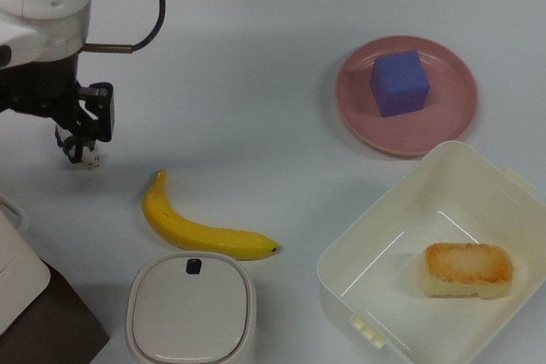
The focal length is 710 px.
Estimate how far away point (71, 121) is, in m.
0.68
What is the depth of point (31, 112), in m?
0.68
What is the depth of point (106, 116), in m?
0.68
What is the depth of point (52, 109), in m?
0.66
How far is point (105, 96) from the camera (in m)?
0.67
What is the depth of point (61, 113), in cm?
66.9
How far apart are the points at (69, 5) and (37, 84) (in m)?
0.09
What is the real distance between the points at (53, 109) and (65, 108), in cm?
1.2
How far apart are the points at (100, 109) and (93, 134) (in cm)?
4.6
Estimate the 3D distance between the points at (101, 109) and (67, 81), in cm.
4.8
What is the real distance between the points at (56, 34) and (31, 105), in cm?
13.0
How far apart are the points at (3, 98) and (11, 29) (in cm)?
12.6
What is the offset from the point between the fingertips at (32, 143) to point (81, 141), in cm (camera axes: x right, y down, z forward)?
5.8, 0.0, -2.4
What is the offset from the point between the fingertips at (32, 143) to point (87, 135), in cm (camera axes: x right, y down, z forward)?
6.7, -0.5, -3.0
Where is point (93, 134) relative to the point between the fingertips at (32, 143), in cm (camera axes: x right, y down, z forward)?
7.1, -0.6, -2.6
